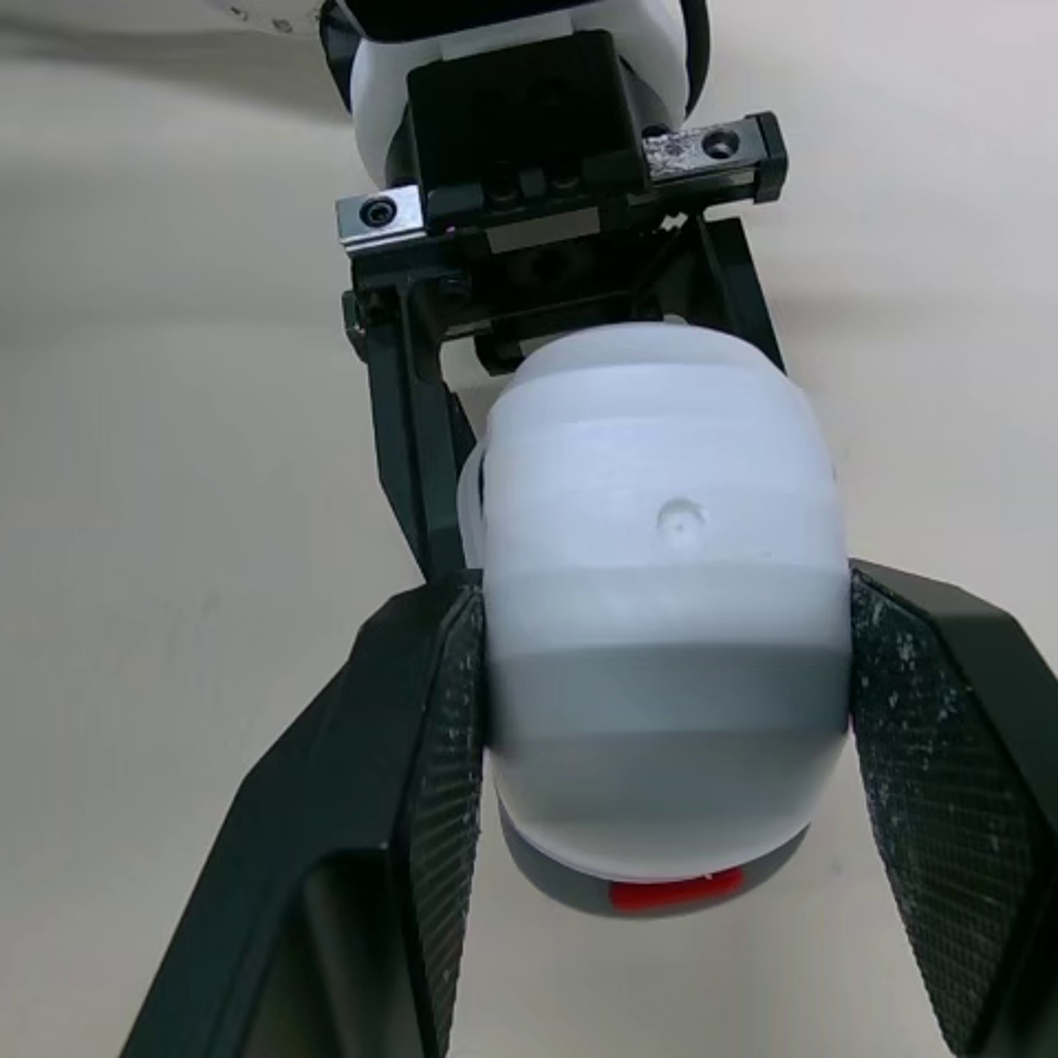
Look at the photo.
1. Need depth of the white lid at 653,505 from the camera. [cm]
approx. 8.8 centimetres
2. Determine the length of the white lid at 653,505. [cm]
approx. 6.5 centimetres
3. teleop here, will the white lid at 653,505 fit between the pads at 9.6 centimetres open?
yep
